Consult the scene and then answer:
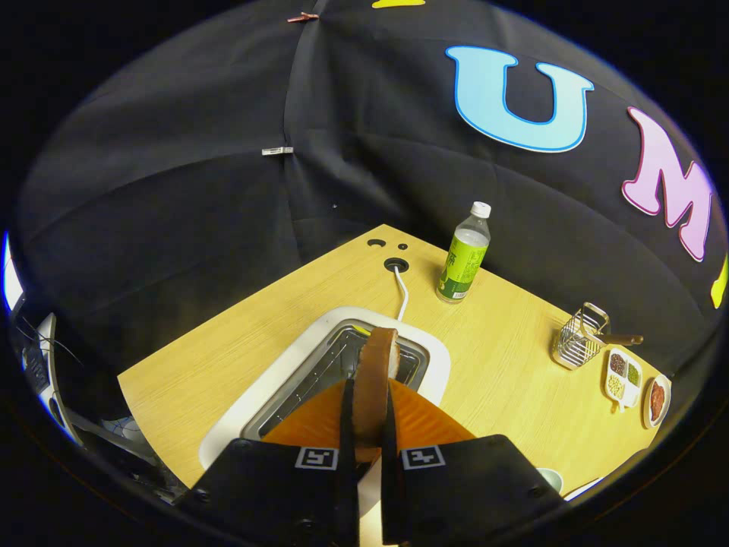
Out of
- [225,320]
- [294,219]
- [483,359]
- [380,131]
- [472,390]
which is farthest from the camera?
[294,219]

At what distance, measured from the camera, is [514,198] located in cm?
46.1

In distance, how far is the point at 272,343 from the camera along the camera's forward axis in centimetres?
37.1

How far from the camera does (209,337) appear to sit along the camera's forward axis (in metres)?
0.367

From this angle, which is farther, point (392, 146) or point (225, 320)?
point (392, 146)

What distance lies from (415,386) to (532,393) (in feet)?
0.972

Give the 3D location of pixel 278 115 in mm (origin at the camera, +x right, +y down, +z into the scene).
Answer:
(-262, -551, 571)

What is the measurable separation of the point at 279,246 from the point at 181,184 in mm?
418

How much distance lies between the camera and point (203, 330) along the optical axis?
14.93 inches

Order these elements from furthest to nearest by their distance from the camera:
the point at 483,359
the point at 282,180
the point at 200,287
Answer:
1. the point at 282,180
2. the point at 200,287
3. the point at 483,359

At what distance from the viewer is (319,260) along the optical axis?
0.572 m

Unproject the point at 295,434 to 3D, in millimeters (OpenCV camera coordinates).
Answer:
(-28, 74, 78)

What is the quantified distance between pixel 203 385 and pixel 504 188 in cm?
71.9

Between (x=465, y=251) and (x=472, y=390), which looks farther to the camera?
(x=465, y=251)

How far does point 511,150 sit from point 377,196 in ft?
1.349

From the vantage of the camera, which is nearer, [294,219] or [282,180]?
[282,180]

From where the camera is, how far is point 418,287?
50.1cm

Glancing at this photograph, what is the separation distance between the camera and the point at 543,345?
0.369 metres

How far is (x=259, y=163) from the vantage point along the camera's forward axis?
24.35 inches

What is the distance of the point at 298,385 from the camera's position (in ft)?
0.513

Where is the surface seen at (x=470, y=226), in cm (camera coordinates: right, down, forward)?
(17.1, -9.0, 37.4)

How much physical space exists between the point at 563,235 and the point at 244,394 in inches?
24.72

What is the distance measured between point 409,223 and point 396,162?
0.202 metres
